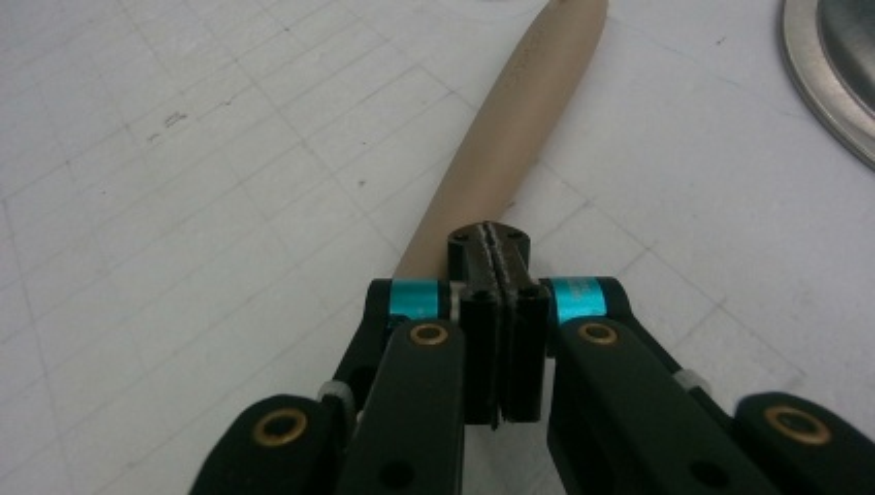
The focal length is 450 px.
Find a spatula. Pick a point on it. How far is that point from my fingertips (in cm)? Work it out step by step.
Where the fingertips would meet: at (472, 272), depth: about 11.2 cm
Spatula: at (506, 145), depth: about 9.8 cm
Forward = object depth - fingertip depth = 9.8 - 11.2 = -1.4 cm
Right of the fingertips: about 0.6 cm
Down from the fingertips: about -2.9 cm
Distance = sqrt(forward^2 + right^2 + down^2) = sqrt((-1.4)^2 + 0.6^2 + (-2.9)^2) = 3.3 cm
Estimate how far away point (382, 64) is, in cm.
15.8
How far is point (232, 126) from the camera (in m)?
0.156
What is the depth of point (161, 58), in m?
0.183
